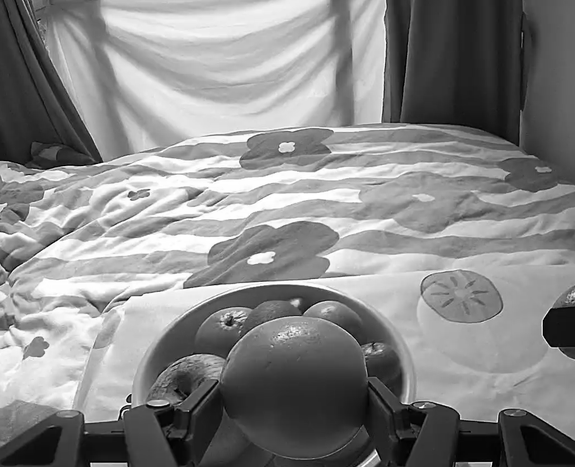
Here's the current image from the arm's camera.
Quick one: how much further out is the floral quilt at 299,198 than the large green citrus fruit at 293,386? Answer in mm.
I'd say 834 mm.
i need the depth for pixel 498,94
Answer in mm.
Estimated at 1396 mm.
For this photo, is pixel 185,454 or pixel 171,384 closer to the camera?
Pixel 185,454 is closer.
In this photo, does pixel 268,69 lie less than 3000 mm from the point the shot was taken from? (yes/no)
yes
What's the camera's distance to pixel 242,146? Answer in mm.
Depth: 1252 mm.
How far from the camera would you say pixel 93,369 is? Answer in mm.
I'd estimate 324 mm.
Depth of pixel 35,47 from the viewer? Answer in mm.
1251 mm or so.
